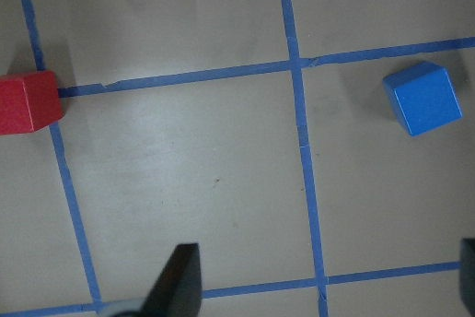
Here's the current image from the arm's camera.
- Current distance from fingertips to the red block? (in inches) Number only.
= 13.0
